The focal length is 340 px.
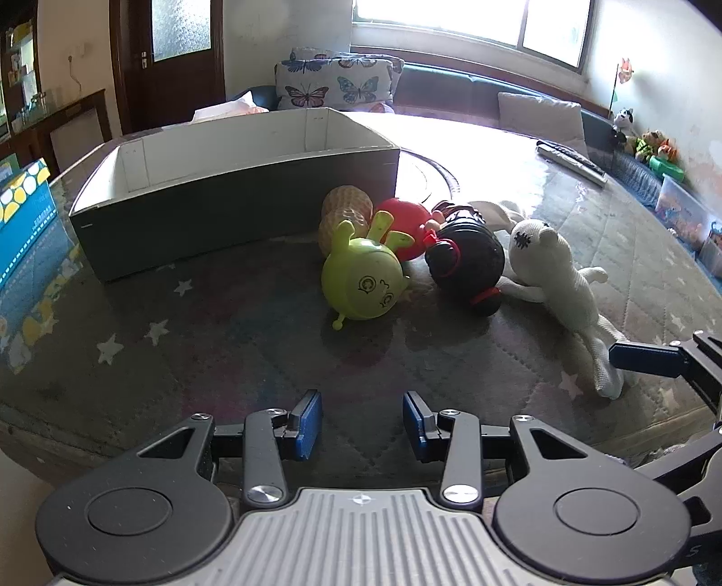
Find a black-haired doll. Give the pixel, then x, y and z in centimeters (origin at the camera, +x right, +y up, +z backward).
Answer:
[469,257], at (6.7, 3.6, -20.4)

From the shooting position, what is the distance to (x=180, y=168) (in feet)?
1.071

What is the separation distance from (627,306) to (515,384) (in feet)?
0.602

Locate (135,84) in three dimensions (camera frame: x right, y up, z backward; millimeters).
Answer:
(-1650, 1653, -1522)

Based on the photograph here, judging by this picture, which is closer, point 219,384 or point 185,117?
point 219,384

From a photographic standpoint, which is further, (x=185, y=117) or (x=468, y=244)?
(x=185, y=117)

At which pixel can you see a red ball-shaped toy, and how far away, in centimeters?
[406, 223], 22.4 centimeters

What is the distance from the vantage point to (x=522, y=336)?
219 millimetres

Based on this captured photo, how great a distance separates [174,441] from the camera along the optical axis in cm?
7.7

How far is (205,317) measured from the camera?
20.6cm

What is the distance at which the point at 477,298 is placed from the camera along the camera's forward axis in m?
0.217

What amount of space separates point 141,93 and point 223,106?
233.2 cm

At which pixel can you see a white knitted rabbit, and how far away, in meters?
(560,280), 0.219 meters

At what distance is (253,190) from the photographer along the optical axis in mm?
223

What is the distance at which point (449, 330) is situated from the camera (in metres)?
0.218

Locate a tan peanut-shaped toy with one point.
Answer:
[345, 214]

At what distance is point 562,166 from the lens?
0.511m

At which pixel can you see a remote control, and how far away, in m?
(573,162), 0.501 m

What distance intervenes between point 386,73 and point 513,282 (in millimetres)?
1620

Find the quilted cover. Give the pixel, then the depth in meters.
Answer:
(226, 361), 0.185 meters

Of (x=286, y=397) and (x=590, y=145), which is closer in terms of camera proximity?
(x=286, y=397)

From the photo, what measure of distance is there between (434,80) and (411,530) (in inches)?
80.28

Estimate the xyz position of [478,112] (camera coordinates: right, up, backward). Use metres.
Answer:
(0.668, 1.189, -1.631)
